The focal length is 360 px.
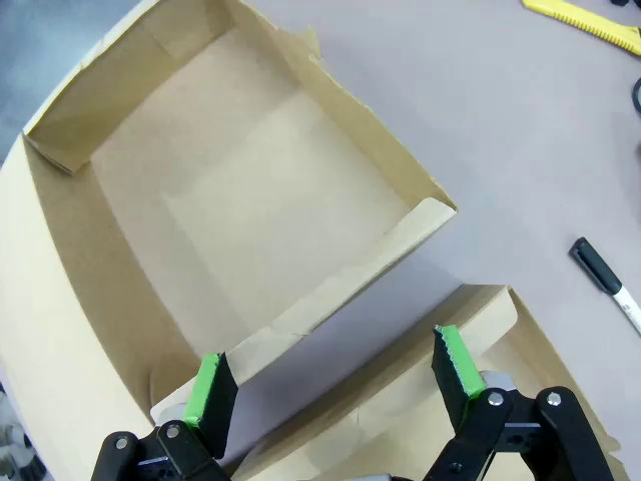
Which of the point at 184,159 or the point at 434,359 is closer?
the point at 434,359

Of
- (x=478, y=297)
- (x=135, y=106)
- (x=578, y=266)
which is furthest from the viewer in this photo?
(x=135, y=106)

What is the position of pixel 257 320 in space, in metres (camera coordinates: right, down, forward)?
(-0.043, 0.051, 0.244)

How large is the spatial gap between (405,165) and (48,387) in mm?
259

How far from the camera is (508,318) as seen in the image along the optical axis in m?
0.143

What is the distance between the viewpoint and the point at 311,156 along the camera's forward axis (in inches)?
9.77

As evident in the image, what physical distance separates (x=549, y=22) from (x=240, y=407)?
41.1 cm

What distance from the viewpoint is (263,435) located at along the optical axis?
0.778 ft

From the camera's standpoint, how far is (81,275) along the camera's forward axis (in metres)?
0.188

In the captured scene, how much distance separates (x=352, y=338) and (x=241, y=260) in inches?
3.64

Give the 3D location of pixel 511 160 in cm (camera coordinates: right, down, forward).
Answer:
(13.6, -6.1, 23.0)

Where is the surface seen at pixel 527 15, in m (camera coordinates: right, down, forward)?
(0.183, -0.203, 0.237)

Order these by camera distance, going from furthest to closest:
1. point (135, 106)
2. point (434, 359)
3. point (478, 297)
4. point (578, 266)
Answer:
point (135, 106) → point (578, 266) → point (478, 297) → point (434, 359)

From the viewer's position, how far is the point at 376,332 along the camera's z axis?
0.768ft

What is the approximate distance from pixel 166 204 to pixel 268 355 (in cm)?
16.4

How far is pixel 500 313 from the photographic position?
14.3 cm

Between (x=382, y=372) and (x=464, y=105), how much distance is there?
0.193 m

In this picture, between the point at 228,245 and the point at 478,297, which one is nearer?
the point at 478,297

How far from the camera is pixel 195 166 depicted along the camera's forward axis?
260 millimetres

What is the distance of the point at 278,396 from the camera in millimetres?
239

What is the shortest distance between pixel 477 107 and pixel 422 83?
0.146ft

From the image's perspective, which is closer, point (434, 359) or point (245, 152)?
point (434, 359)

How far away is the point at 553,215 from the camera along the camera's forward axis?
0.223 m
